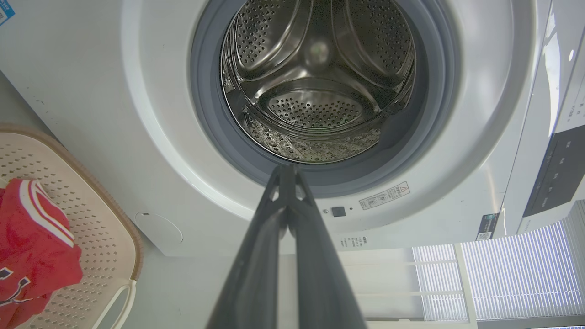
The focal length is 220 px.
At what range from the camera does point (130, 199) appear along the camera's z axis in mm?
447

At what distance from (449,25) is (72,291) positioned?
0.652 m

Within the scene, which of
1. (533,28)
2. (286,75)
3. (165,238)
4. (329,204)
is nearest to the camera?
(533,28)

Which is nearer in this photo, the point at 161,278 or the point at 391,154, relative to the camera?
the point at 391,154

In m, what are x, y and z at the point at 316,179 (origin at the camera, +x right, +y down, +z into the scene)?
(0.044, 0.035, 0.394)

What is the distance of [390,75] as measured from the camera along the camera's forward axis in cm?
61.1

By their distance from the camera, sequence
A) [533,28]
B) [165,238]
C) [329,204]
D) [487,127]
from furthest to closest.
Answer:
[165,238], [329,204], [487,127], [533,28]

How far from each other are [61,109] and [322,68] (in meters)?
0.571

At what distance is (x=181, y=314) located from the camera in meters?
0.609

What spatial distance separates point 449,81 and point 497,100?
0.207 ft

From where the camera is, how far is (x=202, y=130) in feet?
1.146

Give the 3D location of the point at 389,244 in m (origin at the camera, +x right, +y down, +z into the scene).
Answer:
(0.180, 0.156, 0.410)

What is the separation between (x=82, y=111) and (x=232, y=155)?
239 mm

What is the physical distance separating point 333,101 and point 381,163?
15.62 inches

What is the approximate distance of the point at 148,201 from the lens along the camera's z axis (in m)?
0.439

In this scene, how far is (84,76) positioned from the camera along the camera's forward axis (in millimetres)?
302

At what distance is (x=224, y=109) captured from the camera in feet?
1.246

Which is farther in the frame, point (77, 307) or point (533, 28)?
point (77, 307)

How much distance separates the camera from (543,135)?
0.266 metres

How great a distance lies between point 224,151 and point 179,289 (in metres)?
0.494

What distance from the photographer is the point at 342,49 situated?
1.955 ft

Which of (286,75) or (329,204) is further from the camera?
(286,75)

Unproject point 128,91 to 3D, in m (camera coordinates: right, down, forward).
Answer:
(-0.225, -0.094, 0.306)
